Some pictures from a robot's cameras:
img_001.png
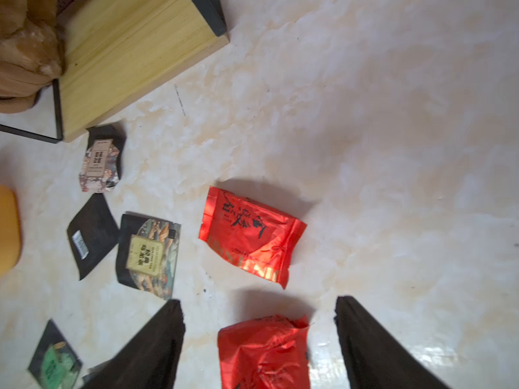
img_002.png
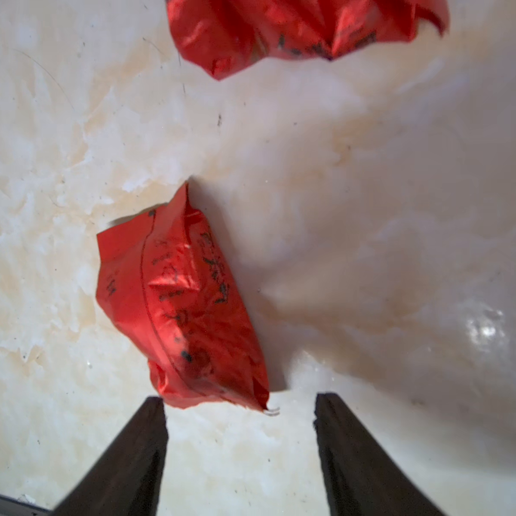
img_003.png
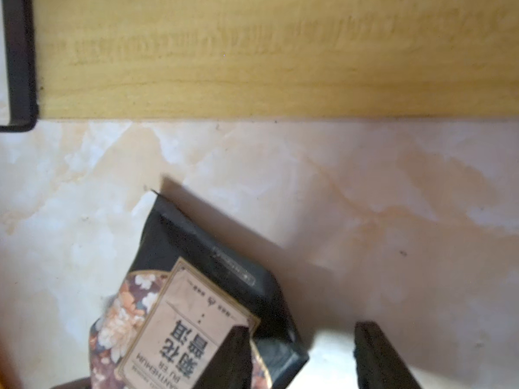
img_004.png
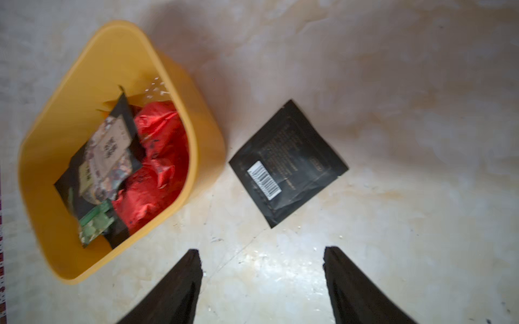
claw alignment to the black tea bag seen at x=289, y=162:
right by 27 millimetres / up by 8 millimetres
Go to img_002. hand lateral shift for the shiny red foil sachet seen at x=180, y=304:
left by 20 millimetres
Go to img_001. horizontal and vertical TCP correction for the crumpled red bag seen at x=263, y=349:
right by 5 millimetres / down by 91 millimetres
